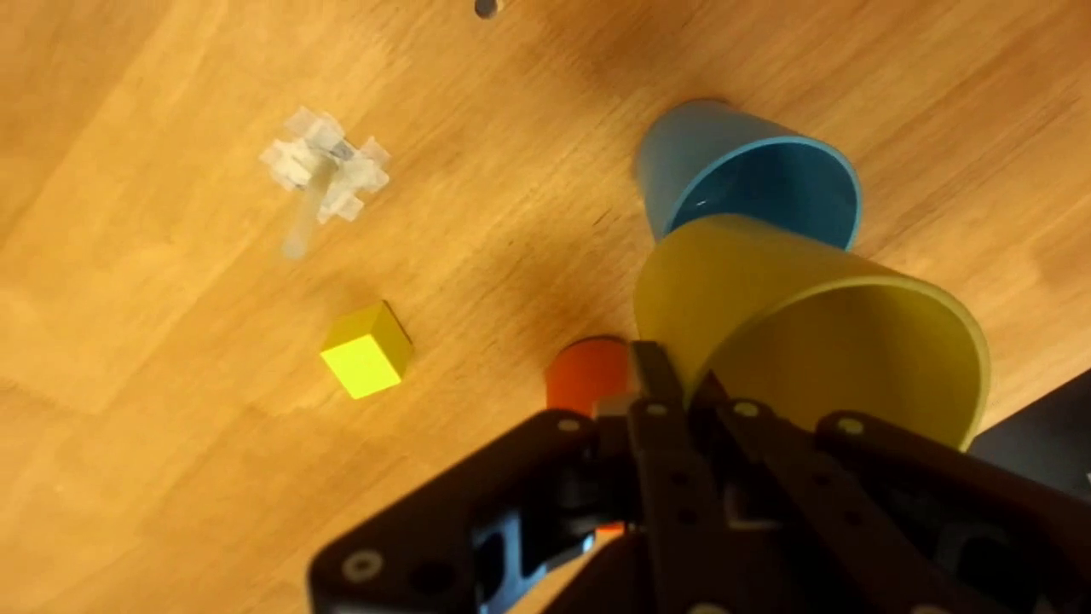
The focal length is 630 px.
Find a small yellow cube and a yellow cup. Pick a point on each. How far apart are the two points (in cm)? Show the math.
Small yellow cube: pixel (365, 348), depth ≈ 30.8 cm
Yellow cup: pixel (823, 335), depth ≈ 19.8 cm
Gap in the image plane ≈ 17.8 cm
Depth gap = 30.8 - 19.8 = 11.0 cm
Distance = sqrt(gap in the image plane^2 + depth gap^2) = sqrt(17.8^2 + 11.0^2) = 20.9 cm
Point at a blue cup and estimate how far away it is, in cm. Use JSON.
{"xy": [752, 186], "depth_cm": 29.2}
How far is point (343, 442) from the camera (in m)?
0.38
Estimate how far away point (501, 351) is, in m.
0.36
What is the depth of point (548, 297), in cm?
34.1
